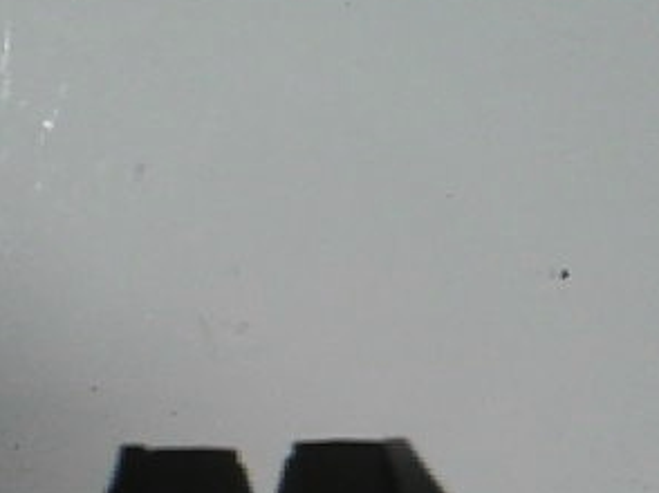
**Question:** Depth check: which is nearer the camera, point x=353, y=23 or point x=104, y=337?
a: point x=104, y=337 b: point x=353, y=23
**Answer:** a

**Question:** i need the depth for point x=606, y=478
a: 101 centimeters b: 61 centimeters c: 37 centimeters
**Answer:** c

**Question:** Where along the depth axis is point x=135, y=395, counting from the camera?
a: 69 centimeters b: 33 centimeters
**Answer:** b

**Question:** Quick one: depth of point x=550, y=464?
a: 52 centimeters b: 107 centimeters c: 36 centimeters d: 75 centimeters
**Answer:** c

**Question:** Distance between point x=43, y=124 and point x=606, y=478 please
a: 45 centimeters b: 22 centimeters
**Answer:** b

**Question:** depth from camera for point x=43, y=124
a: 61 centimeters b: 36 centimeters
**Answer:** b

